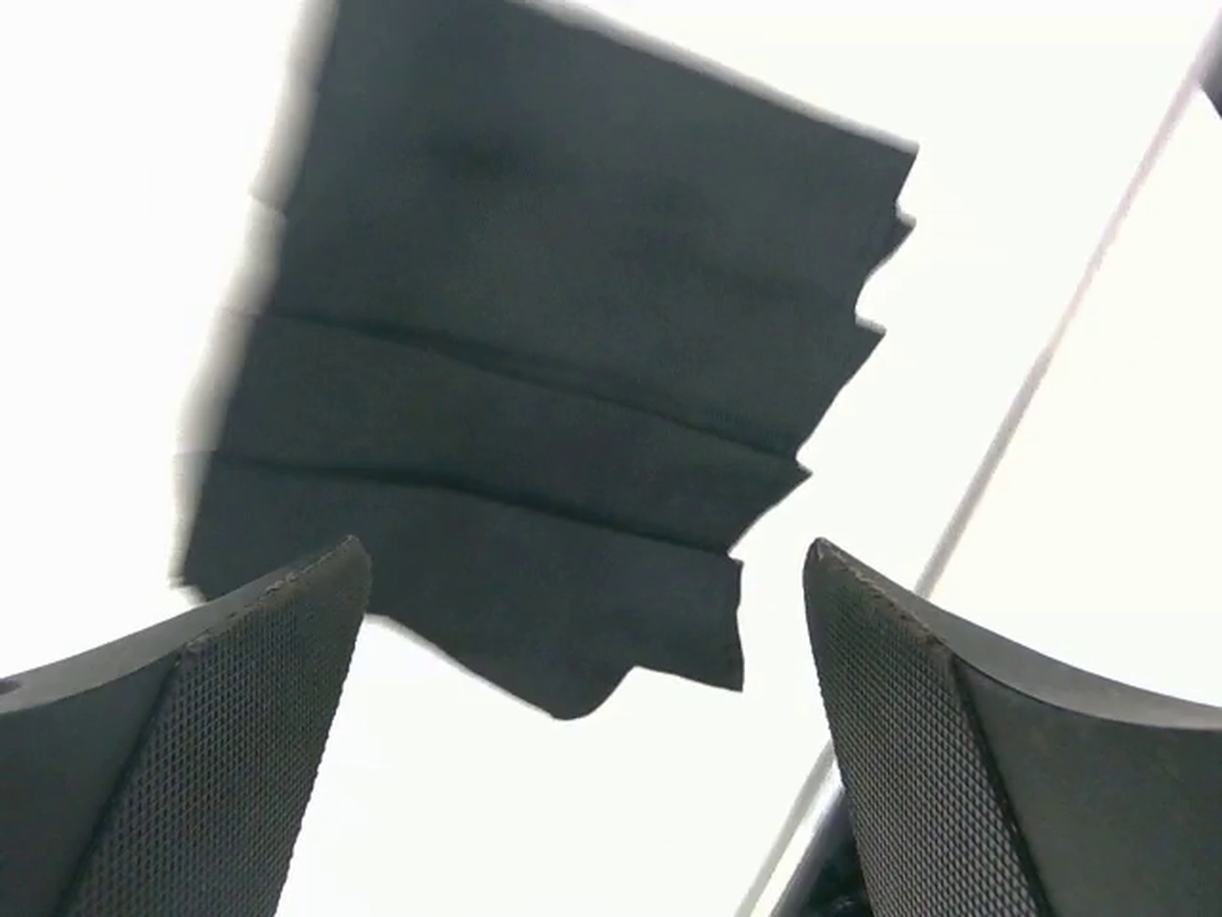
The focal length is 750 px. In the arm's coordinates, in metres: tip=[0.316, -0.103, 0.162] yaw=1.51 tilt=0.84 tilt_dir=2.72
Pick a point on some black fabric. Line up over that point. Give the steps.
Black fabric: pixel (558, 333)
Going straight down, the gripper lands at: (450, 463)
Gap right in the image: about 0.042 m
Gap up in the image: about 0.051 m
Image right, in the arm's axes = (cos(yaw), sin(yaw)) = (cos(1.51), sin(1.51)) = (0.061, 0.998)
Image up, in the arm's axes = (-sin(yaw), cos(yaw)) = (-0.998, 0.061)
Move = gap right * image right + gap up * image up = 0.042 * (0.061, 0.998) + 0.051 * (-0.998, 0.061) = (-0.048, 0.045) m
Goal = tip + move = (0.316, -0.103) + (-0.048, 0.045) = (0.268, -0.058) m
Distance to move = sqrt((-0.048)^2 + 0.045^2) = 0.066 m
Lined up already (within 0.02 m)? 0.066 >= 0.02, so no
